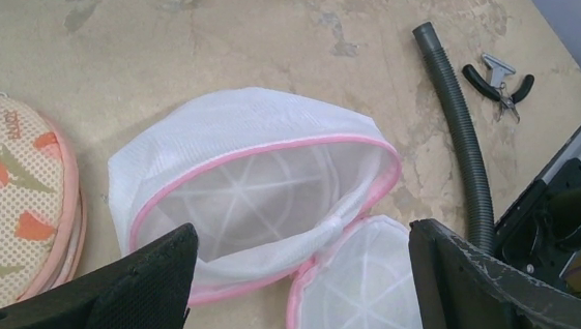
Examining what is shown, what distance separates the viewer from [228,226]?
361mm

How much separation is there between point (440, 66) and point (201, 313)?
1.127 ft

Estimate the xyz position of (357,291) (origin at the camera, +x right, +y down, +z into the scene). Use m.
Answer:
(0.059, 0.109, 0.381)

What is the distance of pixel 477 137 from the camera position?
49.3cm

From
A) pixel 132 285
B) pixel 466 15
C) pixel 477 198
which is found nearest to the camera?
pixel 132 285

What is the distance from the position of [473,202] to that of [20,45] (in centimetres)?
41.8

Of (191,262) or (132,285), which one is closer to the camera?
(132,285)

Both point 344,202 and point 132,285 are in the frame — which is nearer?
point 132,285

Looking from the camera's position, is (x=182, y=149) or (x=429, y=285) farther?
(x=182, y=149)

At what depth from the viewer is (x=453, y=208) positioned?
17.72 inches

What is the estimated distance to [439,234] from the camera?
0.128 meters

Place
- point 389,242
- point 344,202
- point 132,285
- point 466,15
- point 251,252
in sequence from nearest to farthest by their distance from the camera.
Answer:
point 132,285, point 251,252, point 344,202, point 389,242, point 466,15

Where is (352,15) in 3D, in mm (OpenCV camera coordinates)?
(69, -165, 482)

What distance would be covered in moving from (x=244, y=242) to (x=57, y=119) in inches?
6.58

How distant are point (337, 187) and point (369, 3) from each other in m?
0.264

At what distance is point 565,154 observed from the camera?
53.6 centimetres

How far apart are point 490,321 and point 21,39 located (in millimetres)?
383

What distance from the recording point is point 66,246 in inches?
11.83

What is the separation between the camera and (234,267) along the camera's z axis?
0.273 m

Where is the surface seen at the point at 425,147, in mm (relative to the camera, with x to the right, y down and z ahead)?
(143, -18, 461)

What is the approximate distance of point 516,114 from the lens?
1.724 ft

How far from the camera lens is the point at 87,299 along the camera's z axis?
88 millimetres

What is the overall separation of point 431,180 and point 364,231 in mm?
121
